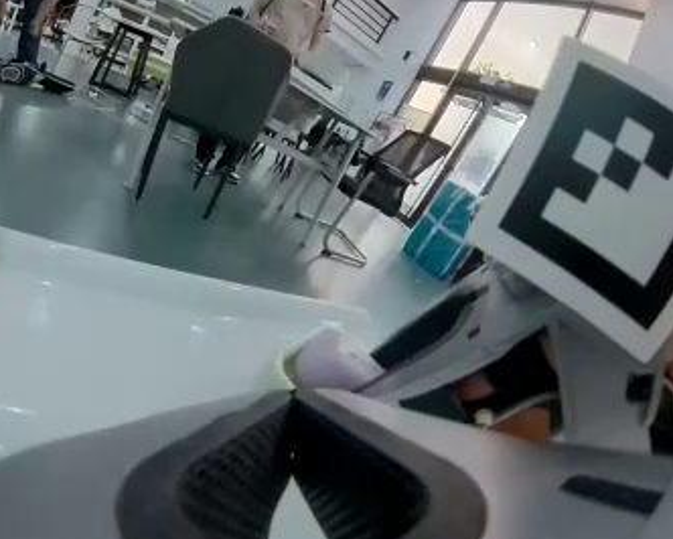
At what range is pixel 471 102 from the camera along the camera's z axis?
4016mm

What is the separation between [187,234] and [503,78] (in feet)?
15.224

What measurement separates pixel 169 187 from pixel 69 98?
131.9 centimetres

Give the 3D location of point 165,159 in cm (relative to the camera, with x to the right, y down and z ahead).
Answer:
(-101.1, -65.7, 157.1)

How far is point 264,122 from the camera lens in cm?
104.8

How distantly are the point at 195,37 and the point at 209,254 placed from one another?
762mm

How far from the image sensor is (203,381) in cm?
13.7

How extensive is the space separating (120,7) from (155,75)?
135.7 cm

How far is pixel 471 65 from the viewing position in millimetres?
3995

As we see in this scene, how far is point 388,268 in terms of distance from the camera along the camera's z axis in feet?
7.503

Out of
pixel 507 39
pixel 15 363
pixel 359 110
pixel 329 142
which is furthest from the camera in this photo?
pixel 359 110

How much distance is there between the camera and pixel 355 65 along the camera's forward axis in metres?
5.284

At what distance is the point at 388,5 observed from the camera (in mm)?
4594

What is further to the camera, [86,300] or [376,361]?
[376,361]

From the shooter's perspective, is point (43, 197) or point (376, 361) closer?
point (376, 361)

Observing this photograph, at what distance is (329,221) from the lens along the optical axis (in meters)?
2.392

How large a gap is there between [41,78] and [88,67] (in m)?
1.898

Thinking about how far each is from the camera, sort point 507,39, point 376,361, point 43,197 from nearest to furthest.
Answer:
point 376,361 < point 43,197 < point 507,39

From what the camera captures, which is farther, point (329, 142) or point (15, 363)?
point (329, 142)

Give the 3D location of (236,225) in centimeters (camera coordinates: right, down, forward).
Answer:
(-48.0, -20.8, 140.5)

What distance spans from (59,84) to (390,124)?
442.4 cm

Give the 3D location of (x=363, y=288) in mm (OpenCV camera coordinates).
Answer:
(151, 106, 1696)

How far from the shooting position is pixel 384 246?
2.777m
